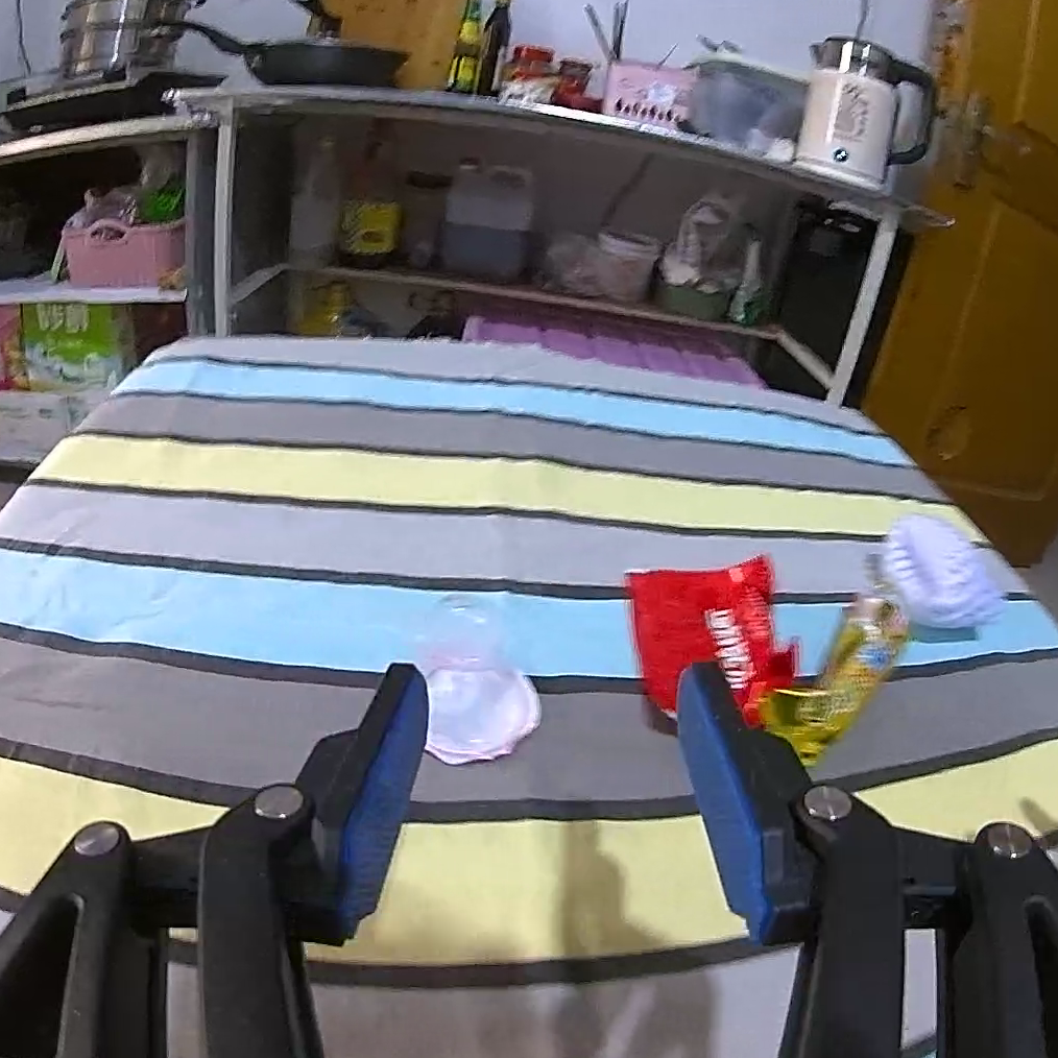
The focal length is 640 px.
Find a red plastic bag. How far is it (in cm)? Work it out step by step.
Location: (689, 616)
Endpoints: (639, 655), (774, 638)
Span in the image = sqrt((774 - 639)^2 + (655 - 638)^2) = 136 px
Physical span: about 5.3 cm
Depth = focal length * physical span / span in the image = 640 * 5.3 / 136 = 24.9 cm
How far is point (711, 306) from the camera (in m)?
1.16
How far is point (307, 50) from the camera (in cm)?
74.1
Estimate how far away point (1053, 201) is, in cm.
84.1
